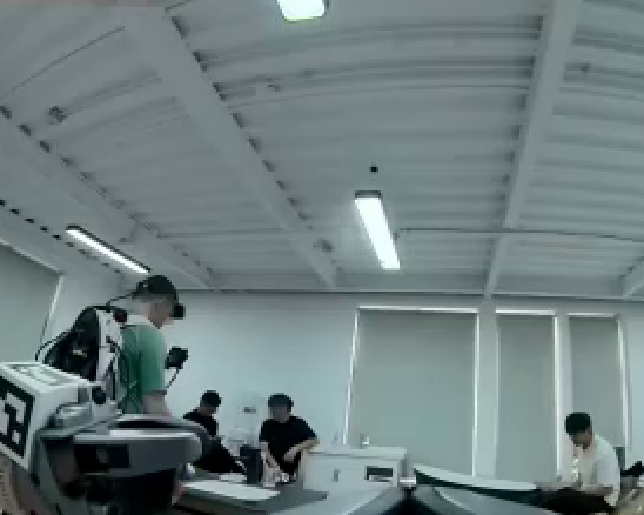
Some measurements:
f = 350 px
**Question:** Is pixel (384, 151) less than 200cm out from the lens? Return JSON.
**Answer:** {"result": false}

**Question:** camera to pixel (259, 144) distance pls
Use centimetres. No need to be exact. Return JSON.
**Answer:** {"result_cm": 272}

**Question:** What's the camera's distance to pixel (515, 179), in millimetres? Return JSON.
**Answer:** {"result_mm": 2234}

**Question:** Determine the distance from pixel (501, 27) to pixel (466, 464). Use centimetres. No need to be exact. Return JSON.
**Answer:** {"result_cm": 411}

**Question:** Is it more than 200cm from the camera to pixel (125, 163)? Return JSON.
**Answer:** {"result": true}

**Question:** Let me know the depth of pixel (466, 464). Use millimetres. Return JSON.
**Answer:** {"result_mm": 3391}

